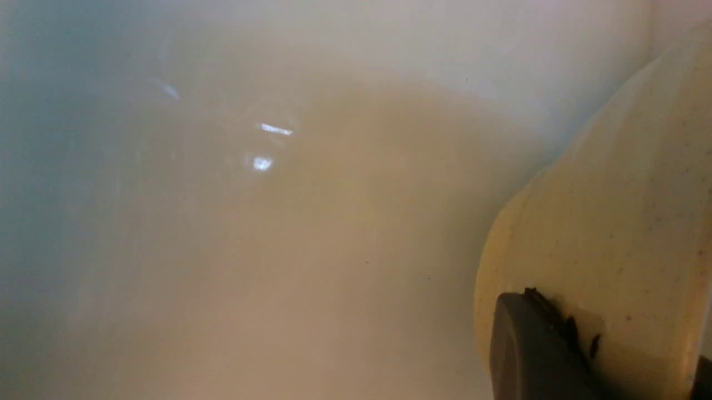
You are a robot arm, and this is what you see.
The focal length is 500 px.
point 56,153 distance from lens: 7.2in
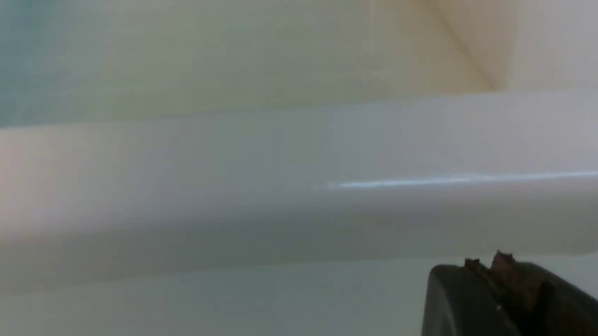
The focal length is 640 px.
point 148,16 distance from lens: 19.0in
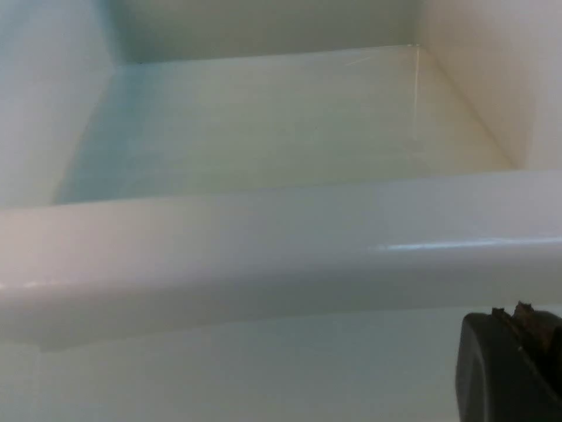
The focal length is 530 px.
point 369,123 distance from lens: 17.9in
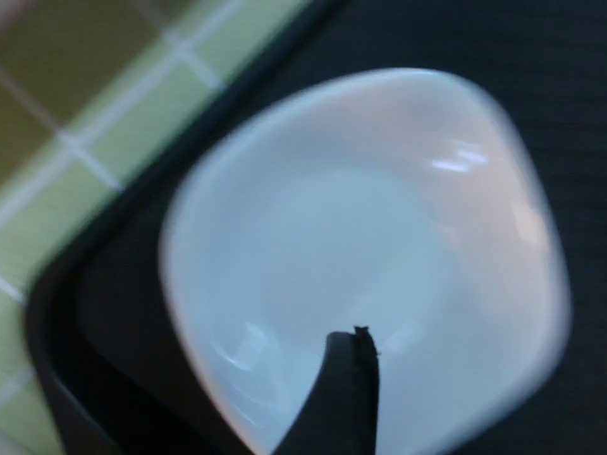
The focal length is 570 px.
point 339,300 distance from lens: 8.2in
